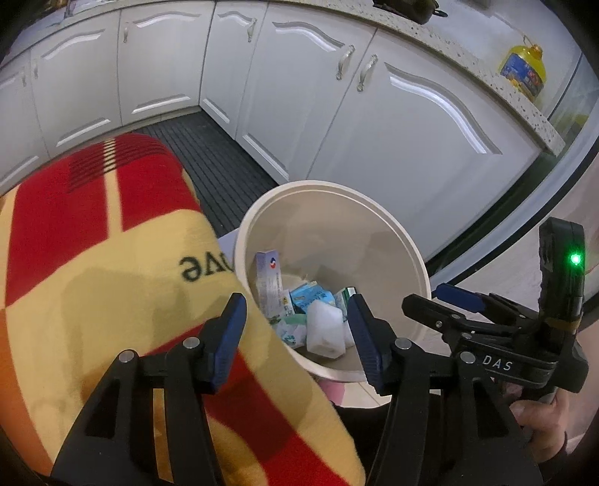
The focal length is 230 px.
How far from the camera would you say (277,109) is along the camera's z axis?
27.04 inches

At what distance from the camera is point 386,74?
387mm

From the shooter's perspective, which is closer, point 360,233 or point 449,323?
point 449,323

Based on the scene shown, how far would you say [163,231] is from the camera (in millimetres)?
139

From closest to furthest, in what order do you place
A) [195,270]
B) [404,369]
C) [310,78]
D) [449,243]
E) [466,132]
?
[404,369], [195,270], [466,132], [449,243], [310,78]

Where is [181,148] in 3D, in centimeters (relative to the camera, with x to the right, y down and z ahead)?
(-53.6, -44.9, 91.0)

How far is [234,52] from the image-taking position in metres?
0.679

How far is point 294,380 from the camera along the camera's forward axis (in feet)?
0.391

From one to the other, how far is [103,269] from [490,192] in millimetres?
587

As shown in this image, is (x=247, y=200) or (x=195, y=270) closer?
(x=195, y=270)

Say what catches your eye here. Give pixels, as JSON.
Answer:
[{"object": "blanket", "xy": [94, 262]}, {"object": "yellow oil bottle", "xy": [524, 71]}]

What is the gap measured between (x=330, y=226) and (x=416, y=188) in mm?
268

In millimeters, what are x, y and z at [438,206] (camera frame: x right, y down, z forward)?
(327, -88, 453)

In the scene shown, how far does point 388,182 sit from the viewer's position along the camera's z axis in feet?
1.743

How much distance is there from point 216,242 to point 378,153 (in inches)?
19.34

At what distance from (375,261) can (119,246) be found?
0.362 meters

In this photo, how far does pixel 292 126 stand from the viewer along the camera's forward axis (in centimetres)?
67.8

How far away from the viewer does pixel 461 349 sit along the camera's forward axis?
98 millimetres
